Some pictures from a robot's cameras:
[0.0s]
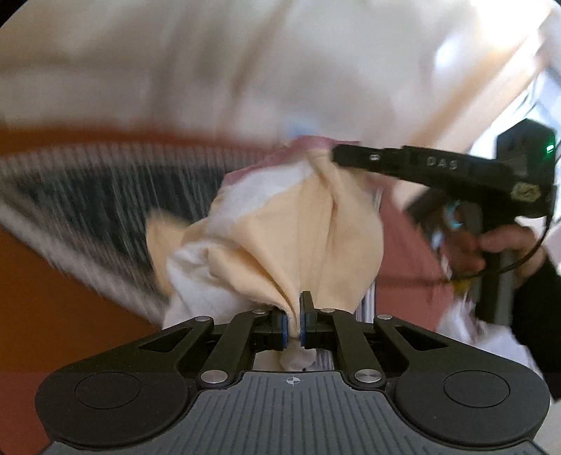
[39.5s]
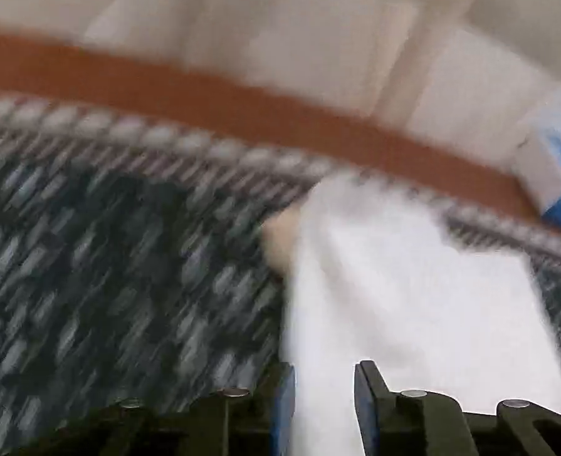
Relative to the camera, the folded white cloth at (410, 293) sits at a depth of 276 mm.
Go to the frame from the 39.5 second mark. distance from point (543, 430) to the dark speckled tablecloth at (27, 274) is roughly 230 mm
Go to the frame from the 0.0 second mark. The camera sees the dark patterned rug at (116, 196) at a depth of 319 mm.
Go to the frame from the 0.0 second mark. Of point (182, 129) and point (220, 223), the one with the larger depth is point (182, 129).
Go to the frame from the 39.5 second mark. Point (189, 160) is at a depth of 304 mm.
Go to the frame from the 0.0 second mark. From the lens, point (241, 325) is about 90 mm away.
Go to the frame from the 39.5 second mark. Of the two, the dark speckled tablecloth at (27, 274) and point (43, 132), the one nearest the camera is the dark speckled tablecloth at (27, 274).
